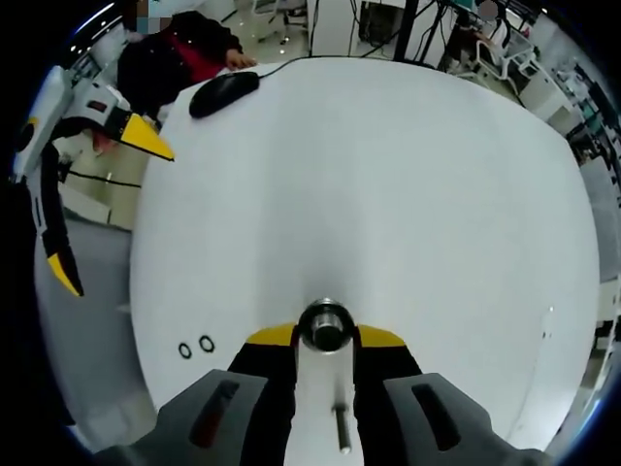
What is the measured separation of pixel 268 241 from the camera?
0.604 ft

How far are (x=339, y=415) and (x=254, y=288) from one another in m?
0.15

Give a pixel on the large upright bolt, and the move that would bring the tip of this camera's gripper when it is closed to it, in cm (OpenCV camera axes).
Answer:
(325,326), offset (0.0, -1.2, -1.8)

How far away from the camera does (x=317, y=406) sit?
14.8 centimetres

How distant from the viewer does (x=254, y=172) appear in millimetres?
201

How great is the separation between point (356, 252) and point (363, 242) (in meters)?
0.01

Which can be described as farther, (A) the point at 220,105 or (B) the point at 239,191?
(A) the point at 220,105

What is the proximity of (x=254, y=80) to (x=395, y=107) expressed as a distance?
0.20 metres

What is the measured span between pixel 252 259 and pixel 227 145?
0.467 ft

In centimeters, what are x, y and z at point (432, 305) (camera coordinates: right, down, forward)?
(10.7, 6.3, 16.5)

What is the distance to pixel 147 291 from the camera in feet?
0.58

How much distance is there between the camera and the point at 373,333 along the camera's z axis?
92mm

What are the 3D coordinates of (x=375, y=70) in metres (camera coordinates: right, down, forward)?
(0.090, -0.264, 0.236)

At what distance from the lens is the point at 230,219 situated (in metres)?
0.19

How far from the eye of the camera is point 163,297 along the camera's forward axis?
0.576ft

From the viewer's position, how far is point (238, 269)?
0.589 ft

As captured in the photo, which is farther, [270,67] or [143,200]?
[270,67]

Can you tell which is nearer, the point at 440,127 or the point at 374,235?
the point at 374,235
